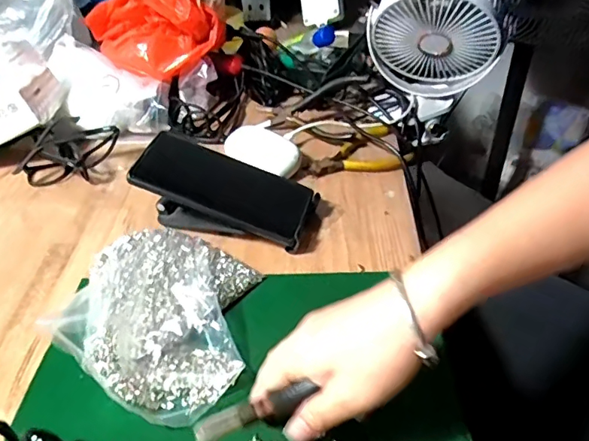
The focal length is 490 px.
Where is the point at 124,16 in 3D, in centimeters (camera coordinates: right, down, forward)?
(-22.4, -27.0, 65.3)

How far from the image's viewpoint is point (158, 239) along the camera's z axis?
0.44m

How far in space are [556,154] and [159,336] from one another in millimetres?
1239

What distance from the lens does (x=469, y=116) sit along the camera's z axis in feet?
4.58

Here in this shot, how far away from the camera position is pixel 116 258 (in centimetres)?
41.7

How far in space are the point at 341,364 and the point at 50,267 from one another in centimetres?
33.0

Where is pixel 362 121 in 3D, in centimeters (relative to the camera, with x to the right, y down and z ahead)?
(8.5, -12.3, 61.2)

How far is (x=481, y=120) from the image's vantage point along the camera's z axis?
1390 mm

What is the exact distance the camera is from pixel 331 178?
0.53 metres

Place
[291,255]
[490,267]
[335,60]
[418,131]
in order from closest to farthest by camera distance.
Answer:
[490,267] → [291,255] → [418,131] → [335,60]

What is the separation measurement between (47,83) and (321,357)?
513mm

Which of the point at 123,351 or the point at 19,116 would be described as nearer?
the point at 123,351

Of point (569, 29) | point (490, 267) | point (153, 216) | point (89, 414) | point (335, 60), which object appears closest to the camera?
point (490, 267)

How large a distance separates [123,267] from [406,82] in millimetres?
443

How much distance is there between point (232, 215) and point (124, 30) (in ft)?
1.21

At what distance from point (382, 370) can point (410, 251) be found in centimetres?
20.8

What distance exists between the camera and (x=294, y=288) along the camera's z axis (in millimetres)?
428

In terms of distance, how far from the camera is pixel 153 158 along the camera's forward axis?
450 mm

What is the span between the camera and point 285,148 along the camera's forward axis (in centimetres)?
54.5

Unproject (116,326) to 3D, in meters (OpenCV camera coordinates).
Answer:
(-0.138, 0.083, 0.385)

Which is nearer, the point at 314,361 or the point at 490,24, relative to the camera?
the point at 314,361

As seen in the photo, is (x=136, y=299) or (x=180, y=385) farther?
(x=136, y=299)

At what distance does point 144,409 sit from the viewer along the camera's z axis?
0.34 meters
